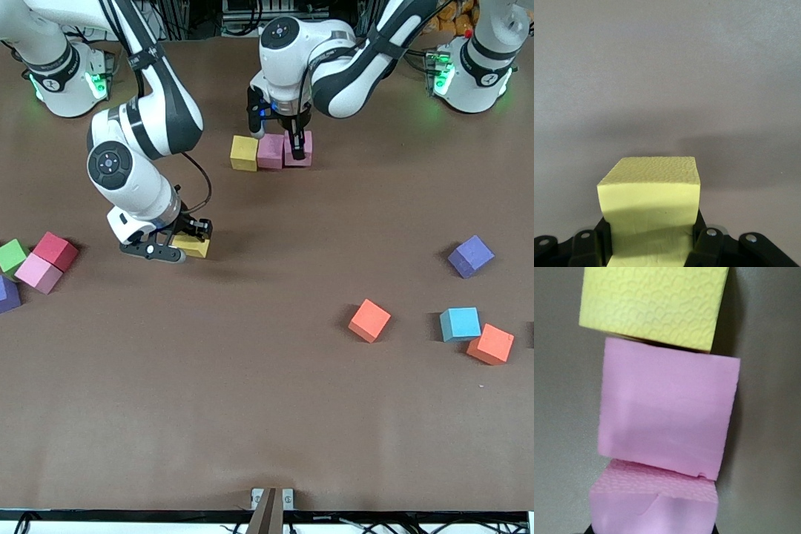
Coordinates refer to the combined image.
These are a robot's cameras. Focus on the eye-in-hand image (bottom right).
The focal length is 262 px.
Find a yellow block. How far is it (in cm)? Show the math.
Location: (654, 304)
Endpoints: (582, 284), (719, 309)
Apparent size = √((719 − 582)² + (309 − 284)²) = 139 px
Real size ≈ 6.0 cm
Depth = focal length × real size / apparent size = 262 × 6.0 / 139 = 11.3 cm
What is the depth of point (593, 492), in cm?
12.0
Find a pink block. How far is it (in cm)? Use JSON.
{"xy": [668, 415], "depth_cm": 12.5}
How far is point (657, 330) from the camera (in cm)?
11.5
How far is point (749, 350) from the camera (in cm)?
17.2
